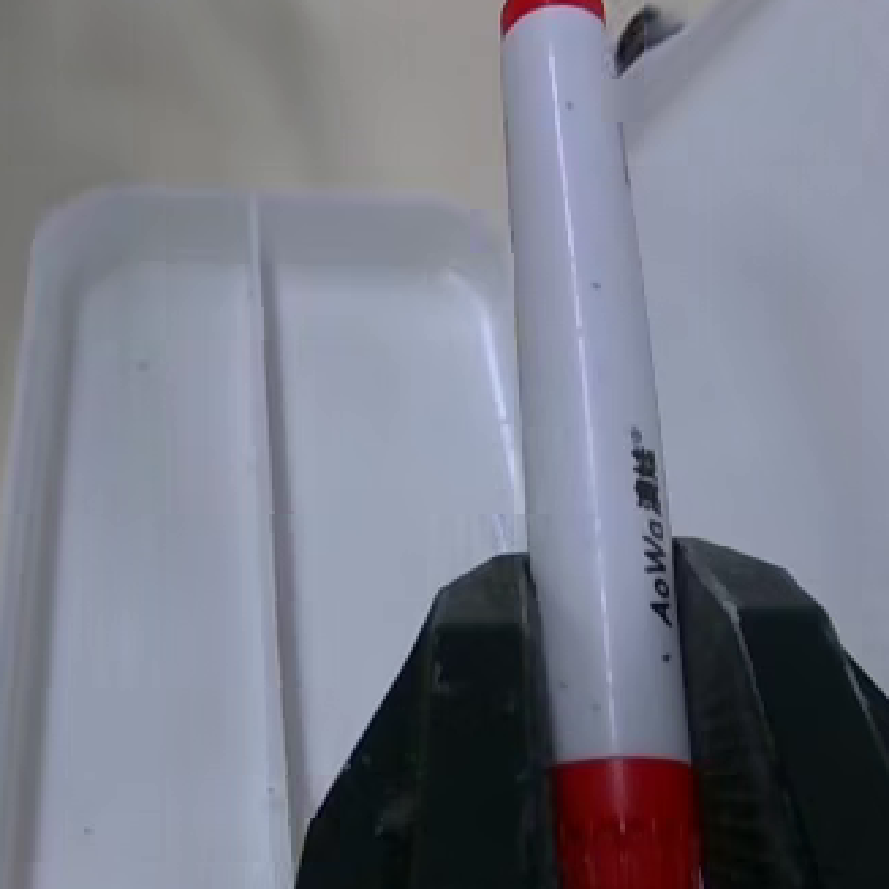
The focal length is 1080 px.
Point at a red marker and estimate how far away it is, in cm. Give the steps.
Position in the image: (583, 362)
Endpoints: (531, 553), (670, 544)
Size in pixels = √((670 - 531)² + (553 - 544)²) = 139 px
Real size ≈ 1.2 cm
Depth = focal length · real size / size in pixels = 1080 · 1.2 / 139 = 9.3 cm
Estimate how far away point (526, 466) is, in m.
0.098
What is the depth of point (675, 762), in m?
0.080
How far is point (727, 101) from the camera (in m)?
0.167
